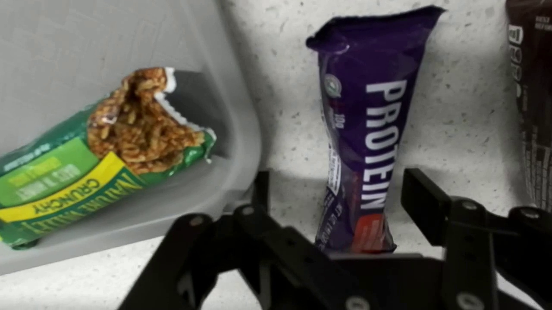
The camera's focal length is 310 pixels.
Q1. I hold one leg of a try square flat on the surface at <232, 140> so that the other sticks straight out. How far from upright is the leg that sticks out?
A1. Around 49°.

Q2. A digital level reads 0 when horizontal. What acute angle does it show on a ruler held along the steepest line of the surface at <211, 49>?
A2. Around 2°.

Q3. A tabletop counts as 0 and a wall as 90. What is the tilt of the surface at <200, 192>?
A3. Around 40°.

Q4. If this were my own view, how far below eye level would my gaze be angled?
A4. Around 55°.

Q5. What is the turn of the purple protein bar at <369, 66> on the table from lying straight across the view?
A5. Around 89°.

